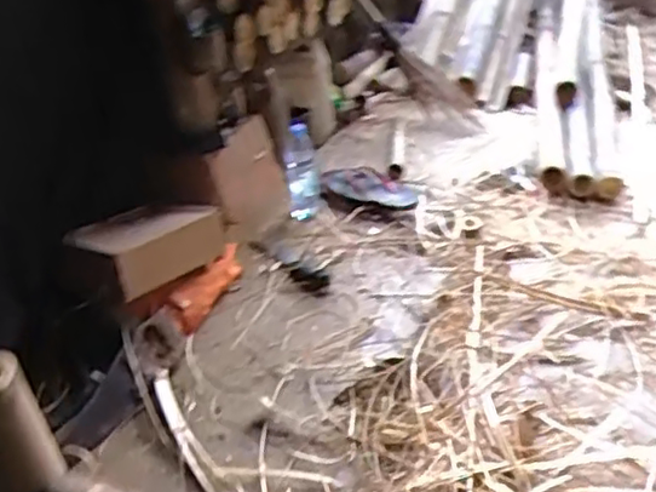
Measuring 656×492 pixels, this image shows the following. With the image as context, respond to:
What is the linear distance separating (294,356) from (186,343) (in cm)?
22.0

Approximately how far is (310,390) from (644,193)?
1026 mm

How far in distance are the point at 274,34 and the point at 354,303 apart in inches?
27.68

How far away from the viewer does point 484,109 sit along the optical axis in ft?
7.842

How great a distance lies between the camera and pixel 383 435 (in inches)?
51.05

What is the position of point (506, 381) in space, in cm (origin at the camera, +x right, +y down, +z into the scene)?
(31.8, 24.0, 136.0)

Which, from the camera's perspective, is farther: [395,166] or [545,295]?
[395,166]

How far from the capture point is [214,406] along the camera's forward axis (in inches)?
54.78

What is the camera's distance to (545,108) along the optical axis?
232.4 centimetres

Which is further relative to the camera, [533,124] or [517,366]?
[533,124]

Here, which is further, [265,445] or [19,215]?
[19,215]

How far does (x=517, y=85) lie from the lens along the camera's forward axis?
2.514m

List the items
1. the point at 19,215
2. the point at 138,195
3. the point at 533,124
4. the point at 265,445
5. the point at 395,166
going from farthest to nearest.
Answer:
the point at 533,124
the point at 395,166
the point at 138,195
the point at 19,215
the point at 265,445

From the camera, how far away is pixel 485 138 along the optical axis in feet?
7.241

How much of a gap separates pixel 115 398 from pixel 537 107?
155.4 cm

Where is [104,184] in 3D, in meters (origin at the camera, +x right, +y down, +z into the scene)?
(-0.461, -0.126, 1.606)

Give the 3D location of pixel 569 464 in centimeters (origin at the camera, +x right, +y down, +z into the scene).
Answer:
(38.2, 34.5, 120.4)

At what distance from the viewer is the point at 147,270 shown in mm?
1554

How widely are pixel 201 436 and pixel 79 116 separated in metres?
0.654

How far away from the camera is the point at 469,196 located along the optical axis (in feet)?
6.376

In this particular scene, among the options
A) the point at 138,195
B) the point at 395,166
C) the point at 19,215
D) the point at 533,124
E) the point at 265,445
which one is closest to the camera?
the point at 265,445

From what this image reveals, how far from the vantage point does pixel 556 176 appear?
1.927m

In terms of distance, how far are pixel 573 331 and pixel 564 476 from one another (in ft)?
1.230
